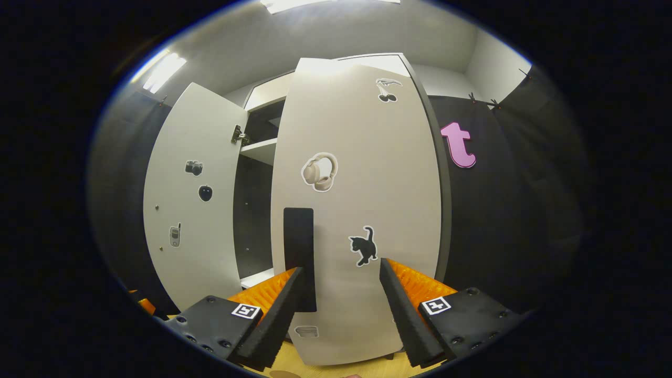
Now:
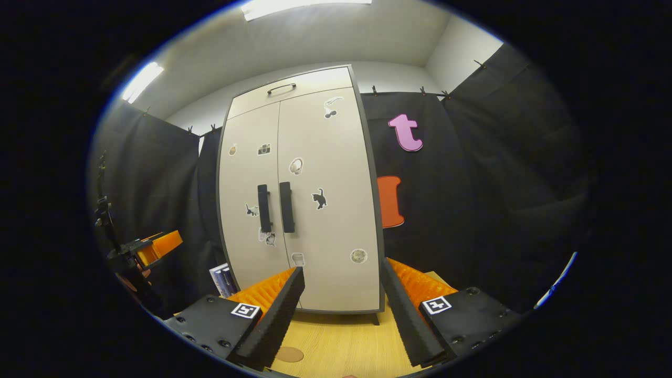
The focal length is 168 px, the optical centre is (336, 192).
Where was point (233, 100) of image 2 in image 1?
[254, 89]
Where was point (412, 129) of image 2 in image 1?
[465, 141]
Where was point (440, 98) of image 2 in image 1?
[490, 108]
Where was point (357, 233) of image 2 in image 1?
hidden
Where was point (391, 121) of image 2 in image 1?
[442, 129]
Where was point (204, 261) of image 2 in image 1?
hidden
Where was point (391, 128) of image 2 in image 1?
[442, 138]
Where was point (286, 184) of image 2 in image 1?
[309, 211]
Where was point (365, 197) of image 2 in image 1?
[430, 244]
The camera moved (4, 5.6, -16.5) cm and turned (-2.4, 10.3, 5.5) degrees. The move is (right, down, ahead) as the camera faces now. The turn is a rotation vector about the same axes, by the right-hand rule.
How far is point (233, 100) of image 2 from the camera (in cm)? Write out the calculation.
Same point in image 1: (254, 89)
Lens distortion: too large to triangulate
Estimated depth ≈ 54.1 cm
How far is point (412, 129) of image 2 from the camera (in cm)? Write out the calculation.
Same point in image 1: (465, 141)
Lens distortion: too large to triangulate
Estimated depth ≈ 91.3 cm
